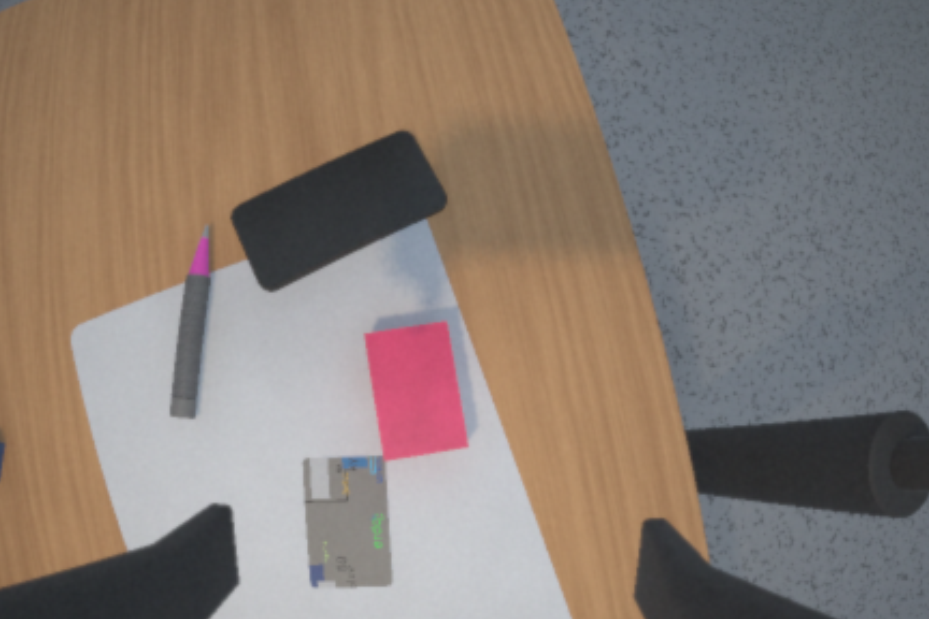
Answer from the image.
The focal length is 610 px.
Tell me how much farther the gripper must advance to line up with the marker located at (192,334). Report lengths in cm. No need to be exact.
About 23 centimetres
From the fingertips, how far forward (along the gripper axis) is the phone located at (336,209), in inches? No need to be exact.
About 11 inches
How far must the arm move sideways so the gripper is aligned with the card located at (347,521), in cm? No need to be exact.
Left by 7 centimetres
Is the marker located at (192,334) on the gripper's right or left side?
Left
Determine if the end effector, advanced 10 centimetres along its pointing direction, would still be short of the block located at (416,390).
Yes
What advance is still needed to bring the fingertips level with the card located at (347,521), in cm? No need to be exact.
About 23 centimetres
